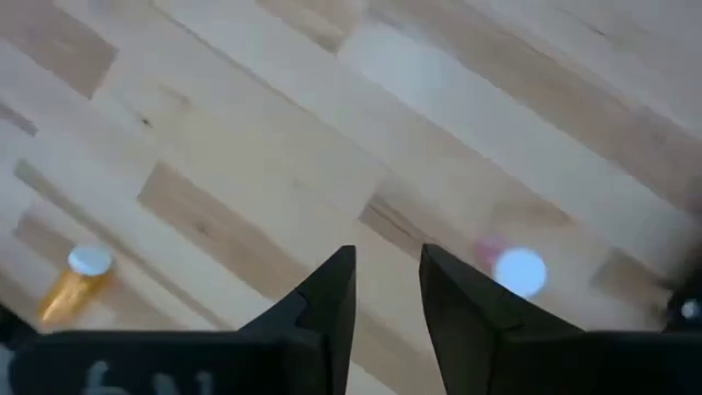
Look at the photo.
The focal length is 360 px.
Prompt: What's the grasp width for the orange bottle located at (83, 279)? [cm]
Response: 2.7 centimetres

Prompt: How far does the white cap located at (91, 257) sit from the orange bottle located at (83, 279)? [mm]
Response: 21 millimetres

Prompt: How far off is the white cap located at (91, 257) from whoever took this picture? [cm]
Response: 27.1 centimetres

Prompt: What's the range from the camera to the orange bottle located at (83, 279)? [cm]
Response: 27.5 centimetres

